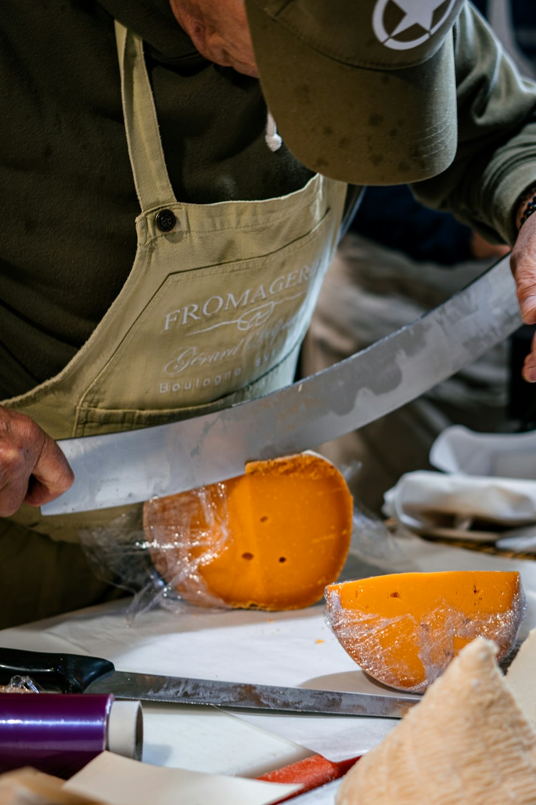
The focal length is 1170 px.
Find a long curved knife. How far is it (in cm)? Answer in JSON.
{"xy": [292, 405], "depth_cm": 114.3}
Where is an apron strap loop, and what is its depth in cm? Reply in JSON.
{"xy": [142, 125], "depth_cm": 103.7}
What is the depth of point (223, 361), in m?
1.149
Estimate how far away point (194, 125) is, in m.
1.068
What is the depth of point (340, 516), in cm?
113.9
